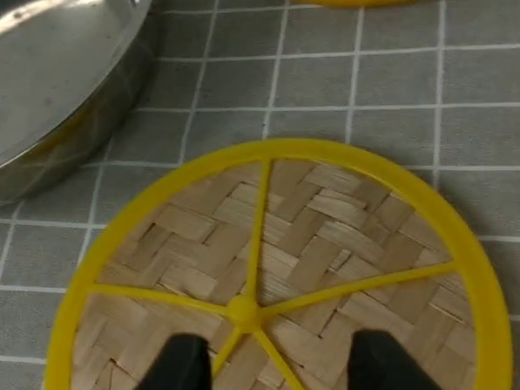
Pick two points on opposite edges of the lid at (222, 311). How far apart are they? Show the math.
Actual span ≈ 22.4 cm
Edges: (57, 311), (507, 311)
Span in pixels = 507 − 57 = 450 px
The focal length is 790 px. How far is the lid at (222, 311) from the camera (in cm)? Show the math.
Distance = focal length × actual span / span in pixels = 790 × 22.4 / 450 = 39.3 cm
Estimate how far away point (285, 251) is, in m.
0.381
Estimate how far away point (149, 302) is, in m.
0.390
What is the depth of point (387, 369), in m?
0.101
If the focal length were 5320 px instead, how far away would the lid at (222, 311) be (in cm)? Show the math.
Distance = focal length × actual span / span in pixels = 5320 × 22.4 / 450 = 264.8 cm
